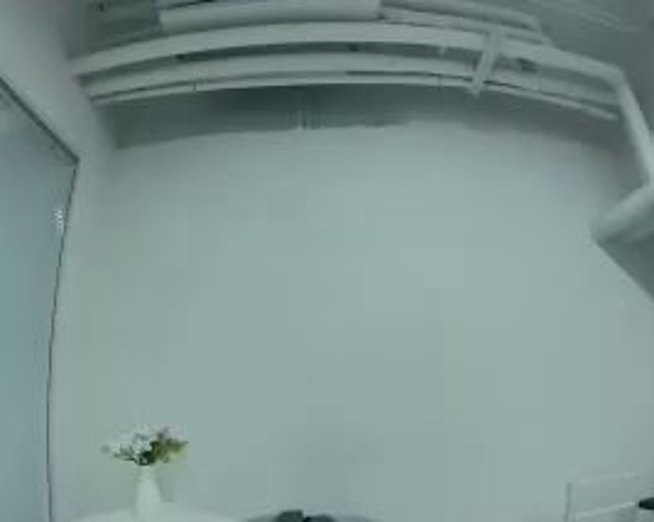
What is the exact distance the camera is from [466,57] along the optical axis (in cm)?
180.9

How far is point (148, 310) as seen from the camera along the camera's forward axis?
1.706 meters

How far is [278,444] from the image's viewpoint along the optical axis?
1.504 metres

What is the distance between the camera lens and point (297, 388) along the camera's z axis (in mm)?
1595

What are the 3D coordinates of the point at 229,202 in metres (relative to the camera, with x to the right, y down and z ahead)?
(-0.505, -0.316, 1.911)

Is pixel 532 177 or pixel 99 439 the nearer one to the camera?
pixel 99 439

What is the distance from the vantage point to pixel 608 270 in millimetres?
1857

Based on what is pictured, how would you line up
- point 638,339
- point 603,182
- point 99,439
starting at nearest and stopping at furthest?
point 99,439
point 638,339
point 603,182

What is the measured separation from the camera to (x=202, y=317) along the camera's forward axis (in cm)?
169.9

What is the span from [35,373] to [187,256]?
899mm

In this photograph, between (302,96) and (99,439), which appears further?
(302,96)

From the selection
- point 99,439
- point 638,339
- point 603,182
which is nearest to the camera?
point 99,439

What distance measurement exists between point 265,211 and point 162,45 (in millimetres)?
941

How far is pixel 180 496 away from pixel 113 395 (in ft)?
1.948

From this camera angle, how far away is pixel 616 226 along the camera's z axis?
1761mm

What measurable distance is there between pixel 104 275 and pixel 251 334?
86.9cm

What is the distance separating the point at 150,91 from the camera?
70.40 inches

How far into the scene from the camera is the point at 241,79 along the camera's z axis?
1.828 meters

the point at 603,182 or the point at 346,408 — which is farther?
the point at 603,182

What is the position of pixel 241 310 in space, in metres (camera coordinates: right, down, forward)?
(-0.408, 0.226, 1.714)

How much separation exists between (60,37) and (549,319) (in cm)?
276.3

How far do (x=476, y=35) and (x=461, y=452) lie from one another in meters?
1.960

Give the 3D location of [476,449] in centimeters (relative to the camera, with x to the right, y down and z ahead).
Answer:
(71.6, 85.3, 151.1)
